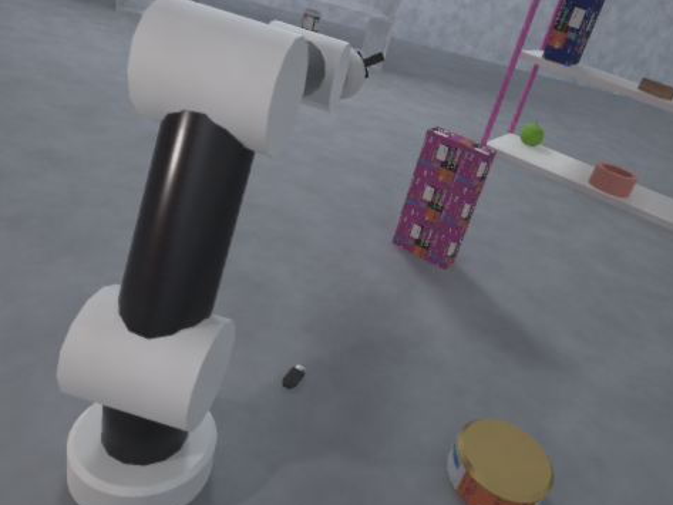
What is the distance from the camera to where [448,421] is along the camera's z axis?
523 millimetres

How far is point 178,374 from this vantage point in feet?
1.088

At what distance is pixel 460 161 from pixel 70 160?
21.44 inches

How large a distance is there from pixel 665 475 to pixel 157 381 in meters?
0.488

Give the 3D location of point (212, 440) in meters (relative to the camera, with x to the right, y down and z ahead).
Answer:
(-0.088, 0.135, 0.410)

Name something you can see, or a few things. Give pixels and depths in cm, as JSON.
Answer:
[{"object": "box", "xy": [443, 195], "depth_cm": 74.7}, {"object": "can", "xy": [500, 471], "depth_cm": 43.6}]

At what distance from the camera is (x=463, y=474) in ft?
1.445

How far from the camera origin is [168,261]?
0.329 metres

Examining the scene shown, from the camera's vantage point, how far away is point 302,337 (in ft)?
1.916

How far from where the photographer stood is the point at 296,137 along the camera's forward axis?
44.26 inches

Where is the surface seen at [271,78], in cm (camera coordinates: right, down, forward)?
(-3.4, -9.3, 29.8)

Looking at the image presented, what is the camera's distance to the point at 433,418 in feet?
1.711

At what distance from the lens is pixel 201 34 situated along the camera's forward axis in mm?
303
